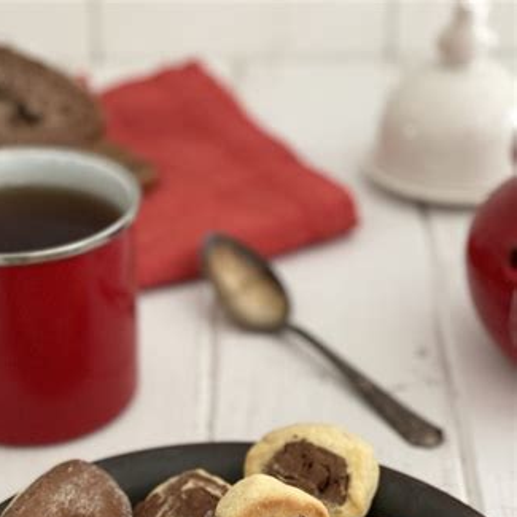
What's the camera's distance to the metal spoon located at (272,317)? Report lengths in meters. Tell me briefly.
Around 0.742 metres.
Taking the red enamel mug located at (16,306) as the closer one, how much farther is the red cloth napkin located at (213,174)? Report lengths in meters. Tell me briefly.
Depth difference is 0.154 metres.
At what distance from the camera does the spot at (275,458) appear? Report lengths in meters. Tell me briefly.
That's 0.612 metres.
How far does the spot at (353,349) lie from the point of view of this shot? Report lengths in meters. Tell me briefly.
Approximately 0.731 metres.
